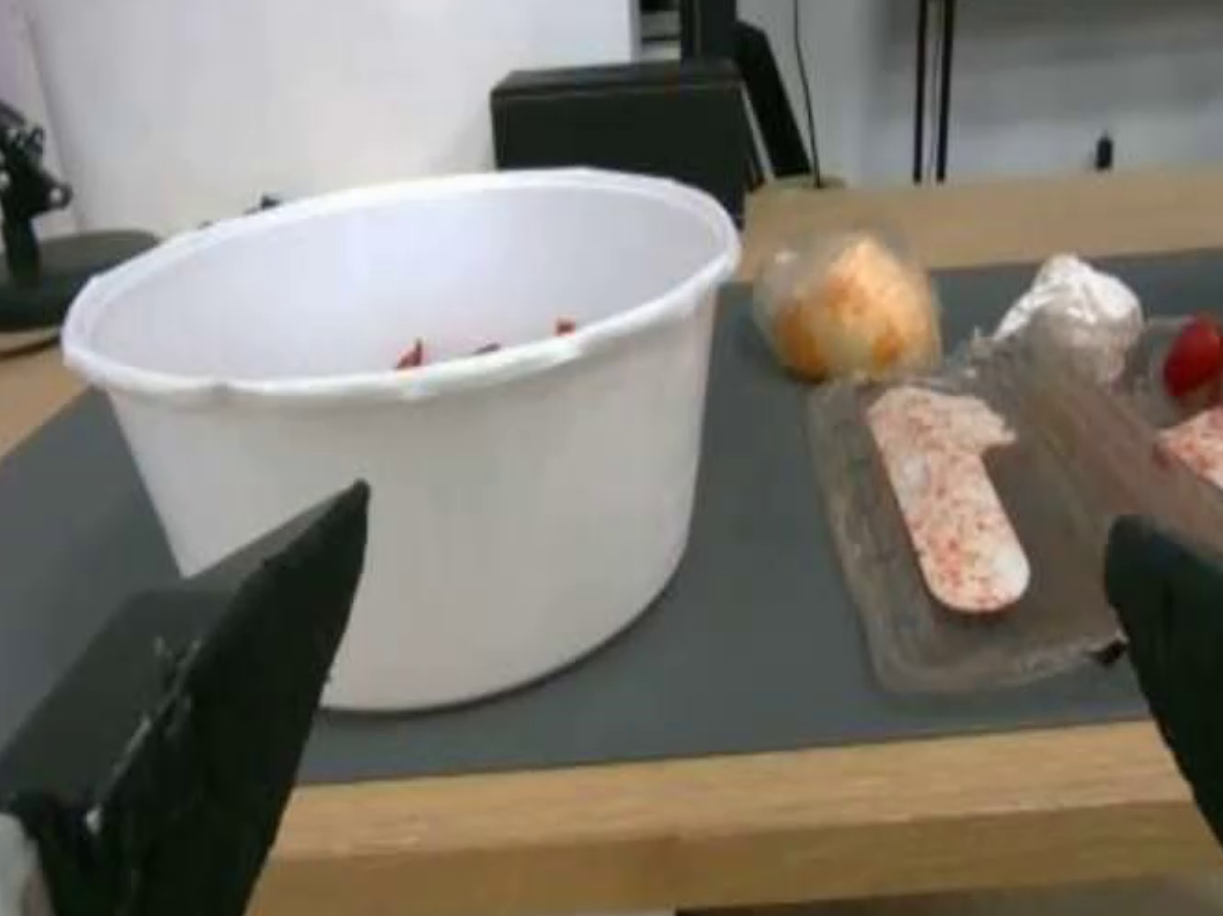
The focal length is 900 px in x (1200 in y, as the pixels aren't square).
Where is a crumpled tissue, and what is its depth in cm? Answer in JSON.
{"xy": [1079, 308], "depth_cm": 46.6}
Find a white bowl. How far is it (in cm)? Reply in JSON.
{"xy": [415, 419], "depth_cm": 25.8}
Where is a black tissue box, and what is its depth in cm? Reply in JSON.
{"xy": [620, 115], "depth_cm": 71.1}
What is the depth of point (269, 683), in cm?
9.4
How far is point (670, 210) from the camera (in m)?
0.368
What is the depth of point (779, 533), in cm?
36.6
